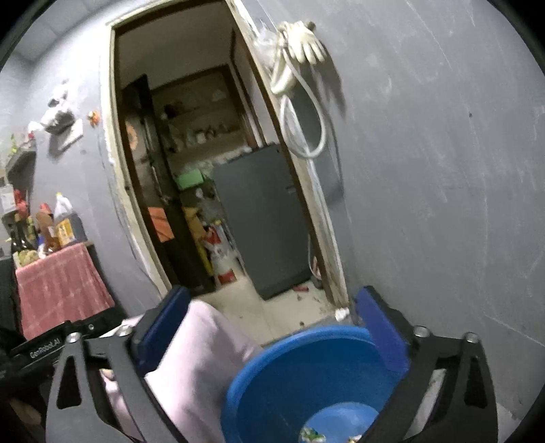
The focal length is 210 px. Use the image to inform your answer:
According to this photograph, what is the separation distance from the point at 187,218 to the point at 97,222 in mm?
962

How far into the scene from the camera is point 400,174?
1.567ft

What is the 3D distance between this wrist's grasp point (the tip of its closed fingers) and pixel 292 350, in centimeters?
26.8

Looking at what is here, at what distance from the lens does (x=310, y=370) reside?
333 mm

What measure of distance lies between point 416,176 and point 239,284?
1482mm

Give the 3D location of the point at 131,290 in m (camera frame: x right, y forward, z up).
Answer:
(-0.585, 0.716, -0.268)

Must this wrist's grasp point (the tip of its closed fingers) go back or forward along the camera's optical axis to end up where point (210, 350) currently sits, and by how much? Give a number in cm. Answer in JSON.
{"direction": "forward", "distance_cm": 15.9}

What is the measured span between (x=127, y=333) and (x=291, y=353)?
0.331 meters

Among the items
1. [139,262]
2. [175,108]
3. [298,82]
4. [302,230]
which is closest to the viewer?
[298,82]

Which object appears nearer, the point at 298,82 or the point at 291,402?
the point at 291,402

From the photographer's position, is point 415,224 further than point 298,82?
No

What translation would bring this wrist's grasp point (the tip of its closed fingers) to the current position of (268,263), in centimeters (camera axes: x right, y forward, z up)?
(-1.2, 108.2, -17.2)

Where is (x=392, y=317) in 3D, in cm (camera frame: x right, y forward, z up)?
(5.4, 7.5, -4.0)

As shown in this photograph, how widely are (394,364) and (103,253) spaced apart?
3.165 feet

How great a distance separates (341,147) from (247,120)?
143.9cm

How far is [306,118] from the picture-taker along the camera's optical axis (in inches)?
29.31

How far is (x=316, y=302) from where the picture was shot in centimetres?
107.5

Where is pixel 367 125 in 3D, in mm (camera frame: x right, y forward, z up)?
(287, 522, 304)

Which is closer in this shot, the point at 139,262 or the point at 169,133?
the point at 139,262

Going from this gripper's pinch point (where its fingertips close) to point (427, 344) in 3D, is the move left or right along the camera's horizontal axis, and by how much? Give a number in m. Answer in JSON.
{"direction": "right", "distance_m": 0.060}

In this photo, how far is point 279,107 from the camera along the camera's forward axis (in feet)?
2.437

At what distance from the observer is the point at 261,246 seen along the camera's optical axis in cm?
118.5

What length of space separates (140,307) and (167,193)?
0.993m

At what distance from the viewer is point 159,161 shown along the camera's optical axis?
1.425 meters

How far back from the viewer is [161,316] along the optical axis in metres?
0.079

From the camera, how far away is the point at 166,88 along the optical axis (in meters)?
1.647

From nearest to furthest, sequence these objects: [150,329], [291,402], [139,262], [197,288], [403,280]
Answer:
[150,329] < [291,402] < [403,280] < [139,262] < [197,288]
